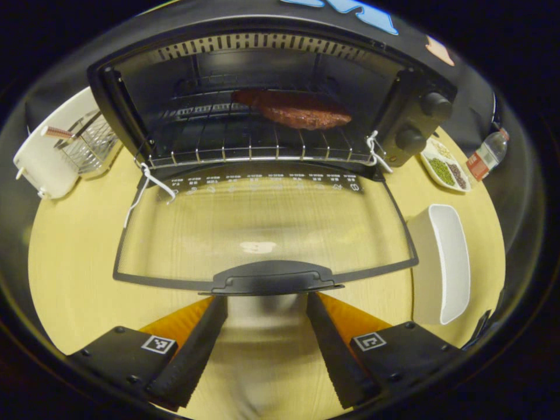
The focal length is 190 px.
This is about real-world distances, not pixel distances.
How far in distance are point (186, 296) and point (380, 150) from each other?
25.7cm

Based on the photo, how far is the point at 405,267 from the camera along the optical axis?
0.156m

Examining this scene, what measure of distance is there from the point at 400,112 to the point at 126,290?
351 millimetres

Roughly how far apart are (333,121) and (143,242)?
238 mm

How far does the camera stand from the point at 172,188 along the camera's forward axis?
0.185 metres

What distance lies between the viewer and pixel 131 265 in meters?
0.139

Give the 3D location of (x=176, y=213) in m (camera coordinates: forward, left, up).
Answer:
(0.172, 0.107, -0.004)

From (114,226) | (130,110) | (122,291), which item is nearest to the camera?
(130,110)

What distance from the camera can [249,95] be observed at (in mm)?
178

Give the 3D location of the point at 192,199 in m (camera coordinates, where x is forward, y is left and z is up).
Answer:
(0.182, 0.093, 0.014)

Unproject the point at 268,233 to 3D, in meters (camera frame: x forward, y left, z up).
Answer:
(0.171, 0.010, -0.024)

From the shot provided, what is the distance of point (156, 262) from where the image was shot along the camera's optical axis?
0.476 ft

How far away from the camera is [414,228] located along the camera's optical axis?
0.172 metres

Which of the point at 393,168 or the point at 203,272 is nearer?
the point at 203,272

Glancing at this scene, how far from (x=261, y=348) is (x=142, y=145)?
24.6 cm

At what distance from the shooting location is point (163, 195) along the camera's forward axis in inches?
7.14

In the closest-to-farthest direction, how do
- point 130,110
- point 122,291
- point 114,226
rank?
point 130,110 → point 122,291 → point 114,226

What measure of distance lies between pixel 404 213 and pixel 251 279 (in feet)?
0.678

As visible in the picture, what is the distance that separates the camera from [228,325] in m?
0.129

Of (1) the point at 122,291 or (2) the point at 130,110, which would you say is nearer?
(2) the point at 130,110

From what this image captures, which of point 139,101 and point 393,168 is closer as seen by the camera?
point 139,101

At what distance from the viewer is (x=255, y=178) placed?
0.201 meters

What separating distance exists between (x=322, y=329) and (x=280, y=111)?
206 mm
